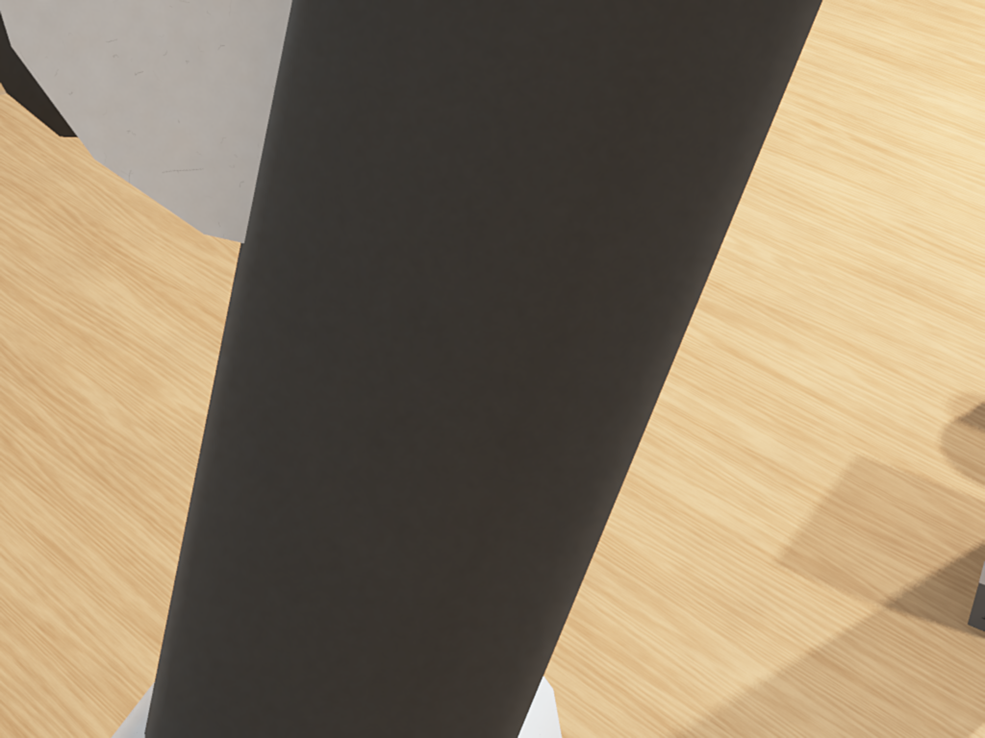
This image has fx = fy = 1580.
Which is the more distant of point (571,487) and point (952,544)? point (952,544)
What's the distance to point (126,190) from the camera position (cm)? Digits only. 99.4
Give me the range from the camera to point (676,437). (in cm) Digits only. 79.2
